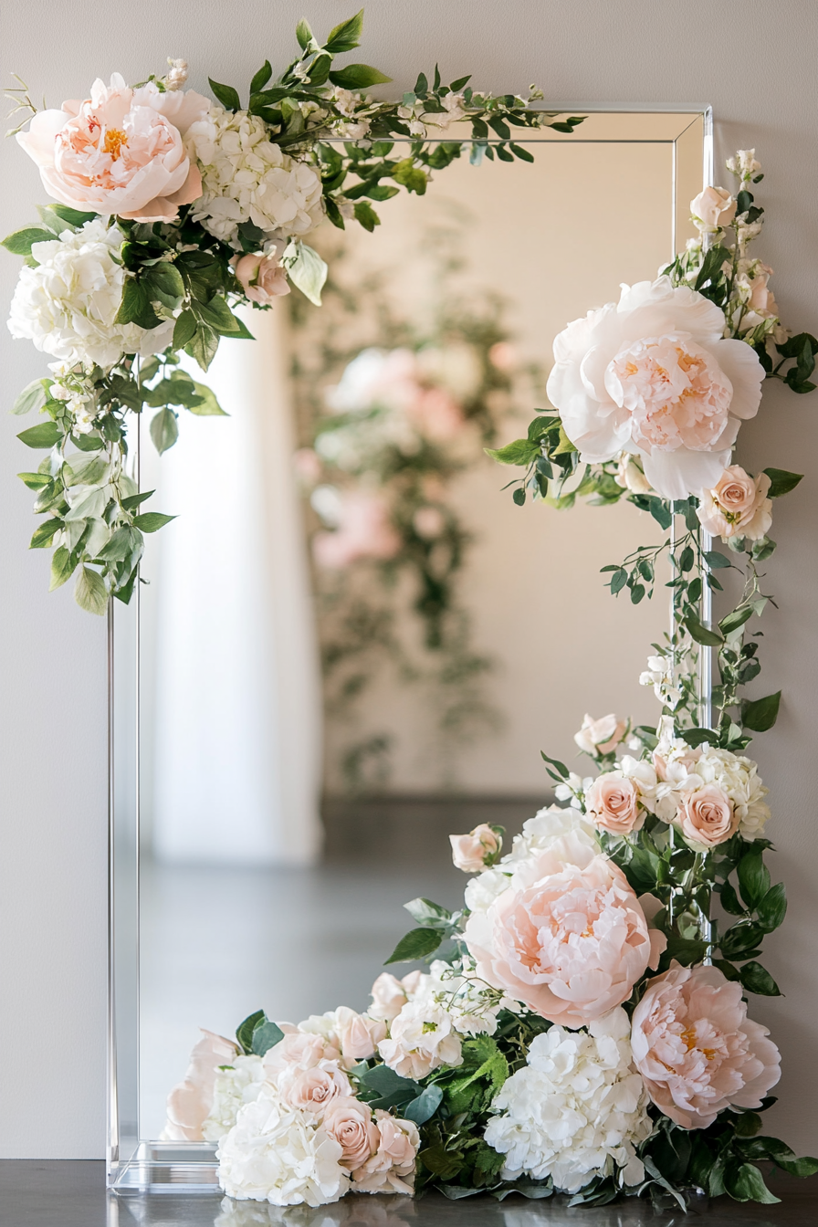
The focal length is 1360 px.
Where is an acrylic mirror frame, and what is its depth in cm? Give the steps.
Pixel: (121, 724)
Endpoints: (107, 1166), (622, 113)
Apparent size = √((622 − 107)² + (1166 − 113)²) = 1172 px
True size ≈ 79.2 cm
Distance = focal length × true size ÷ apparent size = 1360 × 79.2 ÷ 1172 = 91.9 cm
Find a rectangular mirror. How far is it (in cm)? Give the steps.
Pixel: (353, 627)
Endpoints: (118, 1187), (589, 120)
Apparent size = √((589 − 118)² + (1187 − 120)²) = 1166 px
True size ≈ 79.8 cm
Distance = focal length × true size ÷ apparent size = 1360 × 79.8 ÷ 1166 = 93.1 cm
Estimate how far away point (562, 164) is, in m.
0.921
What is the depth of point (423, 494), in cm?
93.1
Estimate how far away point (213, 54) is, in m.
0.920
